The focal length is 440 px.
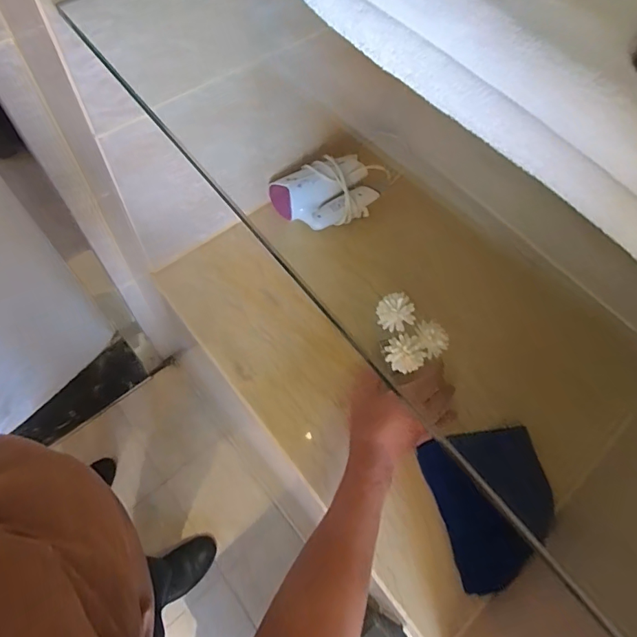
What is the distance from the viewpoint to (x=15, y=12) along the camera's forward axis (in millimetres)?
413

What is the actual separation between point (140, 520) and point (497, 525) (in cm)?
106.9

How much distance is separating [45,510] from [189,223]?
15.23 inches

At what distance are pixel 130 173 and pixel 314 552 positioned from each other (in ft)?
1.463

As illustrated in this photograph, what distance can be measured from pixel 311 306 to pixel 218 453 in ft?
2.950

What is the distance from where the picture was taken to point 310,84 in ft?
1.743

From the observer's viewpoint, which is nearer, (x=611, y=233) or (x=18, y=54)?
(x=611, y=233)

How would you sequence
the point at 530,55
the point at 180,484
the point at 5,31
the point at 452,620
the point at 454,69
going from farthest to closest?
the point at 180,484 → the point at 452,620 → the point at 5,31 → the point at 454,69 → the point at 530,55

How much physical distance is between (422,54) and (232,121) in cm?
31.3

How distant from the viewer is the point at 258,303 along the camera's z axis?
663 millimetres

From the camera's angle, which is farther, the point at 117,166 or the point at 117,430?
the point at 117,430

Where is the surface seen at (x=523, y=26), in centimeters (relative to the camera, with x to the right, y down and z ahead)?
(10.6, -15.2, 21.9)

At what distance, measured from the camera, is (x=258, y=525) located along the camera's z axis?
1.331 m

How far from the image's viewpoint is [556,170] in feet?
0.803

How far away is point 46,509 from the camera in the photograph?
0.348 meters

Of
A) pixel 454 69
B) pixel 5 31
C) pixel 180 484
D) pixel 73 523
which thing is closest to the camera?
pixel 454 69

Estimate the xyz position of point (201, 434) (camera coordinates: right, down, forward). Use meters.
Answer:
(-0.370, 0.349, 1.396)

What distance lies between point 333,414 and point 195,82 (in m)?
0.445

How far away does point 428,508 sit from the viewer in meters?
0.587

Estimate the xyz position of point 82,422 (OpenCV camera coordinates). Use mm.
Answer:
(-735, 311, 1354)

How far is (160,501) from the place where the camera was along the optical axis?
1.330m

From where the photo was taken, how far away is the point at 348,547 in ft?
1.522
